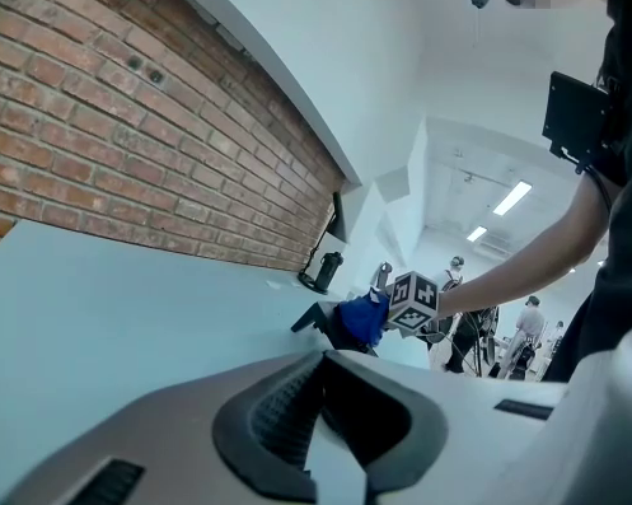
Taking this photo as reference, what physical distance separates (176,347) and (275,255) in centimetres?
74.0

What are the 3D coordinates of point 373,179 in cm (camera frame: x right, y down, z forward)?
(36.9, -47.2, 117.2)

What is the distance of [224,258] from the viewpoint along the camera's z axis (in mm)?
722

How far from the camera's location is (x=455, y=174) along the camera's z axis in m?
3.33

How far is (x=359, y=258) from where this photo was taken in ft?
4.72

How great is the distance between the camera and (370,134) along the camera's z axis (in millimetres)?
971

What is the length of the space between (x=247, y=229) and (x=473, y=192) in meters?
4.91

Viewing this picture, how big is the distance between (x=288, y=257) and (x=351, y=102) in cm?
84.0

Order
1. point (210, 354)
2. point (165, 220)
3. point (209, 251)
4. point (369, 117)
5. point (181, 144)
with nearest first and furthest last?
point (210, 354) → point (181, 144) → point (165, 220) → point (209, 251) → point (369, 117)

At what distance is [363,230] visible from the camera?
1.31 m

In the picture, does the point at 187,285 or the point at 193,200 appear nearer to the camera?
the point at 187,285

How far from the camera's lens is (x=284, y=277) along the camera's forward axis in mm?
908

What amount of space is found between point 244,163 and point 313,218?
0.54 metres

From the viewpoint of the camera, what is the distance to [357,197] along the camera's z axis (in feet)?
3.90

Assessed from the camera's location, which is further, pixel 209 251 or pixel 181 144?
pixel 209 251

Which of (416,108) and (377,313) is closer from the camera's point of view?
(377,313)

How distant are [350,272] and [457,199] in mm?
4540

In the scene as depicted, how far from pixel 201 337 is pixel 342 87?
963 millimetres

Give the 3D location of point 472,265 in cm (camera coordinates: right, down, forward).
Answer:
(508.0, 40.6, 518.2)

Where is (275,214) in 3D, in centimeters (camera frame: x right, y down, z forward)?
(-18.5, -17.3, 85.3)

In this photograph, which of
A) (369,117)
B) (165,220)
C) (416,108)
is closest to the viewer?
(165,220)

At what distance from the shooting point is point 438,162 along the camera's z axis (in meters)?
3.30

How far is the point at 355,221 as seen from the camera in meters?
1.18
